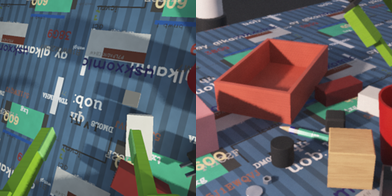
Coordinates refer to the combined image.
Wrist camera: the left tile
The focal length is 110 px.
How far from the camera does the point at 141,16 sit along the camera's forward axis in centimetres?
18.3

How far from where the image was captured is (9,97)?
0.920ft

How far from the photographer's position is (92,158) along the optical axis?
200 millimetres

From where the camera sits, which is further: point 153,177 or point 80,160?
point 80,160

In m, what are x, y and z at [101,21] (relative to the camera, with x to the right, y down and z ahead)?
(0.008, -0.140, 0.209)

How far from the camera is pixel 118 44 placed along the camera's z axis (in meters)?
0.195

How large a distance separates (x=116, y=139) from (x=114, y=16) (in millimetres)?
215

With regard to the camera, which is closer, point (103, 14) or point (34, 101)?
point (103, 14)

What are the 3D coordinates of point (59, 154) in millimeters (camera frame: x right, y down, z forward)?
(-70, 107, 224)

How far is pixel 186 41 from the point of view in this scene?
15.7 cm

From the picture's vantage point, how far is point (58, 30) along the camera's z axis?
0.242 metres

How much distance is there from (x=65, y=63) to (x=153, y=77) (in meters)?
0.166

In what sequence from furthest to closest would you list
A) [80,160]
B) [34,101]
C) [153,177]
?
[34,101] > [80,160] > [153,177]

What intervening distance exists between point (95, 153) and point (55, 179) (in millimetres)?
98

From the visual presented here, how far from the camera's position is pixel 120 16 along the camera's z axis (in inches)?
7.73

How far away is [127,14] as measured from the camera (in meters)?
0.192

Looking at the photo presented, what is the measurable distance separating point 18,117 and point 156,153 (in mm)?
284
